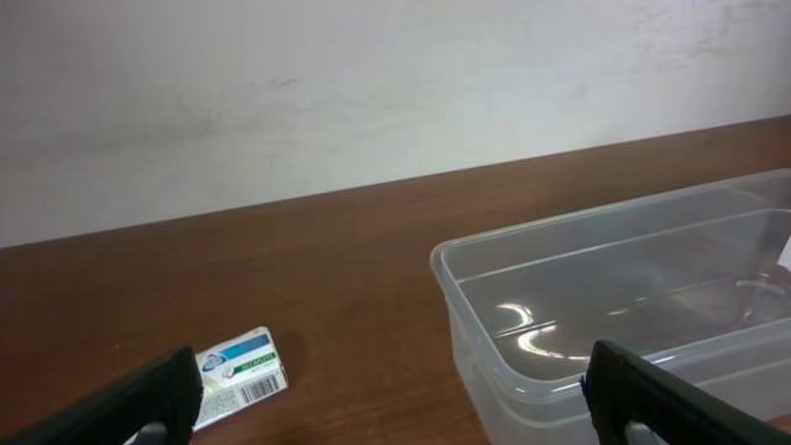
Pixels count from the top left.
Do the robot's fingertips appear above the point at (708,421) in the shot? yes
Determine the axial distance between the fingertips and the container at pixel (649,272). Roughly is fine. 21 cm
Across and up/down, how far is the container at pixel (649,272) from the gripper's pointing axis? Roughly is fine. right by 21 cm; down by 11 cm
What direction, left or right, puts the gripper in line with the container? right
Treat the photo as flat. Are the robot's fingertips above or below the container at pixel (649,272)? below
